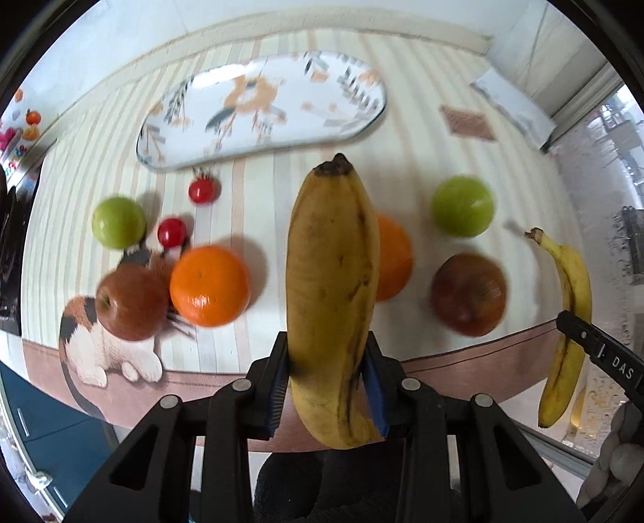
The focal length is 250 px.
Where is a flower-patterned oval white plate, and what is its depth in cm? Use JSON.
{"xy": [262, 109], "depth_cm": 21.9}
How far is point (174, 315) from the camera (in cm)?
19.5
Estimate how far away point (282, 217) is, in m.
0.208
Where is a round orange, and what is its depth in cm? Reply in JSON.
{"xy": [393, 262], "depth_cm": 15.6}
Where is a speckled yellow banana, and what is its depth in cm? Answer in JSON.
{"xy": [332, 290], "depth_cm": 7.8}
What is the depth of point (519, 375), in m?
0.186
